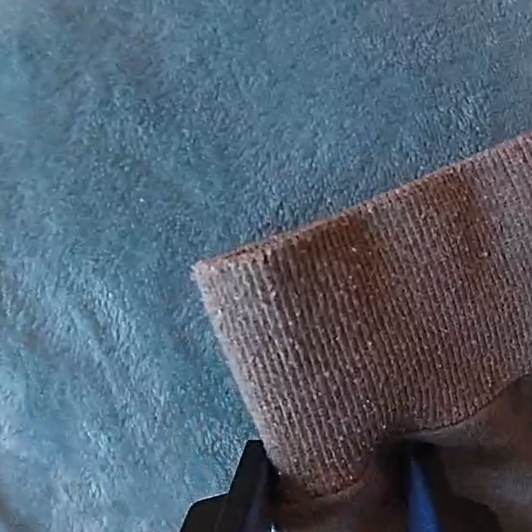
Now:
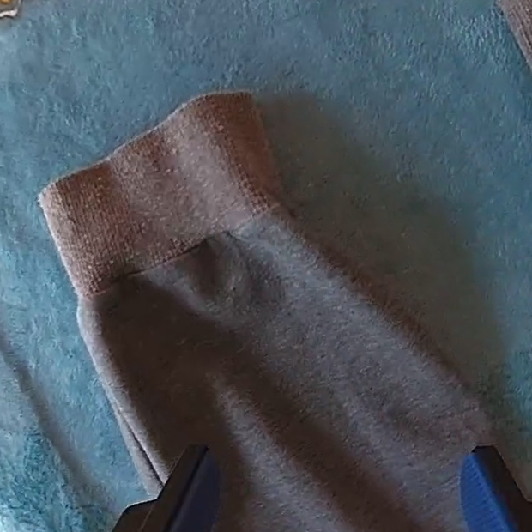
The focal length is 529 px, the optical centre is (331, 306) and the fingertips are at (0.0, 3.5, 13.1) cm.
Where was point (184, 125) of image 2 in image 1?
[523, 178]
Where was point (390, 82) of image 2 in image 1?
out of view
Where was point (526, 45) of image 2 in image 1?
out of view
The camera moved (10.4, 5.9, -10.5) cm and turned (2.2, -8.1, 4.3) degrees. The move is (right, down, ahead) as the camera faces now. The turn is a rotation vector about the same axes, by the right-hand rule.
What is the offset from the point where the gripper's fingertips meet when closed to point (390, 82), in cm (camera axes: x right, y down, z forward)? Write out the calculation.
Match in image 1: out of view, so can't triangulate
Depth by eye: about 24.0 cm
Right of the camera: about 2.9 cm
Down from the camera: about -10.9 cm
From the fingertips = (right, down, depth) - fingertips = (2.9, -10.9, 24.0) - (0.0, 3.5, 13.1) = (2.9, -14.4, 10.9) cm
Between the fingers? no
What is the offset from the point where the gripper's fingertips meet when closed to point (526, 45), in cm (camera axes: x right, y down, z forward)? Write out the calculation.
Match in image 1: out of view, so can't triangulate
Depth by eye: about 22.8 cm
Right of the camera: about 9.8 cm
Down from the camera: about -13.1 cm
From the fingertips = (right, down, depth) - fingertips = (9.8, -13.1, 22.8) - (0.0, 3.5, 13.1) = (9.8, -16.6, 9.7) cm
Between the fingers? no
